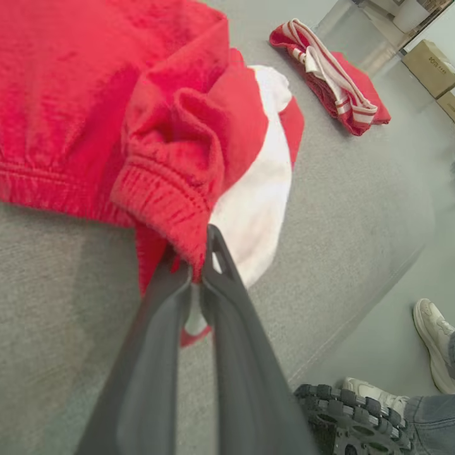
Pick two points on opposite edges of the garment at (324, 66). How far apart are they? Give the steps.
Real size ≈ 16.4 cm
Opposite edges: (287, 22), (373, 124)
Size in pixels = √((373 - 287)² + (124 - 22)²) = 133 px
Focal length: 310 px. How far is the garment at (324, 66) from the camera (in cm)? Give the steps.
Depth = focal length × real size / size in pixels = 310 × 16.4 / 133 = 38.2 cm
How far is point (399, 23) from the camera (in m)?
3.955
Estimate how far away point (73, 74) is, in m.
0.159
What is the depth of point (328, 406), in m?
0.439
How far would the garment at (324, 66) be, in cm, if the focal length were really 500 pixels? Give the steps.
Depth = focal length × real size / size in pixels = 500 × 16.4 / 133 = 61.7 cm
